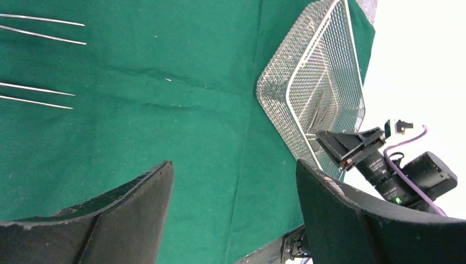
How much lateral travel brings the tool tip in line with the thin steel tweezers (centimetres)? The off-center distance of the thin steel tweezers from the gripper centerline is 15.5 centimeters to the left.
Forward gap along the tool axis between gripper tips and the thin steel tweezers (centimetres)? The along-axis distance from the fingertips to the thin steel tweezers works out to 10.5 centimeters.
